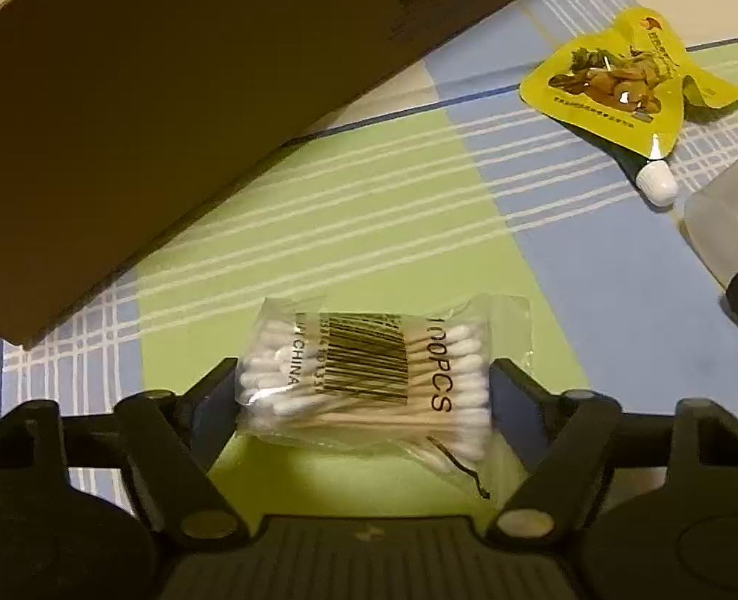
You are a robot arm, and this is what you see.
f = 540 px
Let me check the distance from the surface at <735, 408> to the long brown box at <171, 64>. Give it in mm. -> 218 mm
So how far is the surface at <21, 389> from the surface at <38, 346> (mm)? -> 19 mm
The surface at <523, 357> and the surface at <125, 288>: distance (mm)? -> 150 mm
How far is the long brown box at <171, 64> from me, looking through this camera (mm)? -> 150 mm
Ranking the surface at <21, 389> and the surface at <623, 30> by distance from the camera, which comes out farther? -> The surface at <623, 30>
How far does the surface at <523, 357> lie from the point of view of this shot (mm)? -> 168 mm
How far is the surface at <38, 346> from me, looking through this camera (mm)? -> 188 mm
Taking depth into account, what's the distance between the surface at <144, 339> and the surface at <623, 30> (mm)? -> 267 mm
